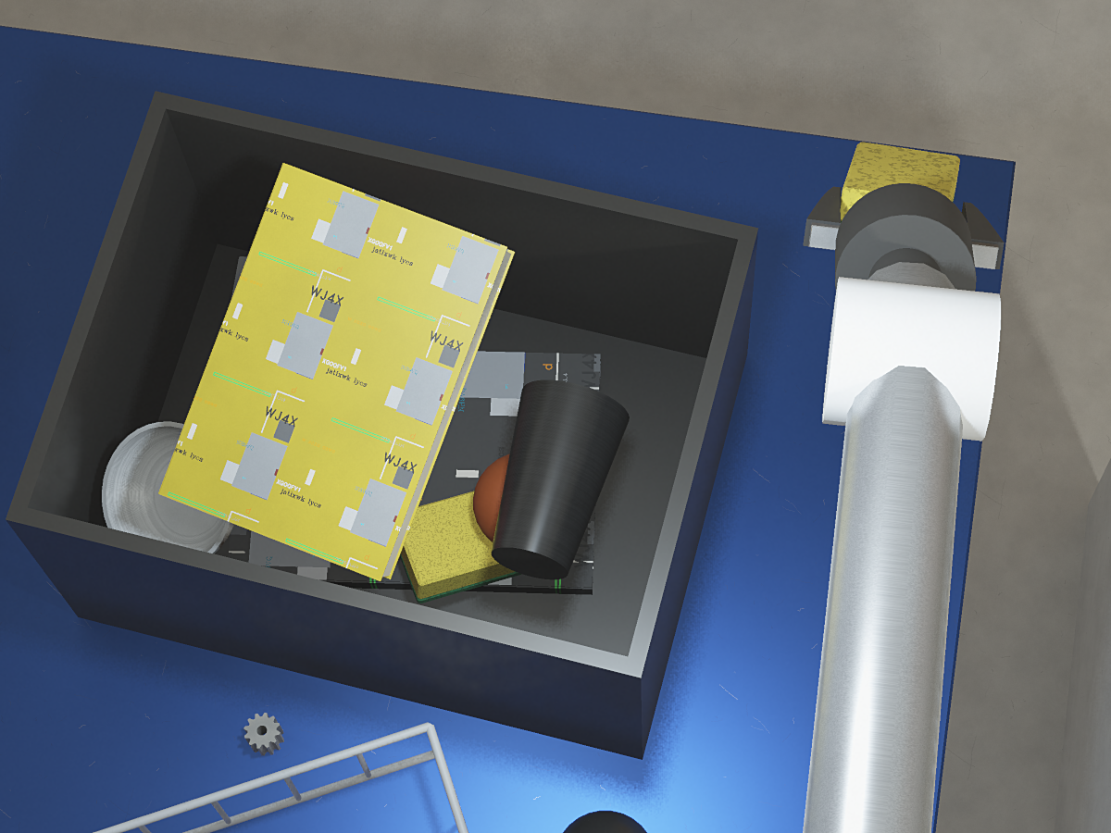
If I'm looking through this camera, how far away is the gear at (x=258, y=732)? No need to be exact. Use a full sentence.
The distance from the camera to the gear at (x=258, y=732) comes out to 1.8 m.

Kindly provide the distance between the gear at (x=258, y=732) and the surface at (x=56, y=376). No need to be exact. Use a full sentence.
A straight line from the gear at (x=258, y=732) to the surface at (x=56, y=376) would be 0.3 m long.

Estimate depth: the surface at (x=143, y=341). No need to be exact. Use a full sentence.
The distance from the camera to the surface at (x=143, y=341) comes out to 1.8 m.

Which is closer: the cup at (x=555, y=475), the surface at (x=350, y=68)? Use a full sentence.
Between the cup at (x=555, y=475) and the surface at (x=350, y=68), the one that comes first in depth is the cup at (x=555, y=475).

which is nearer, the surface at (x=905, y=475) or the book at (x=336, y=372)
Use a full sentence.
Looking at the surface at (x=905, y=475) and the book at (x=336, y=372), the camera sits closer to the surface at (x=905, y=475).

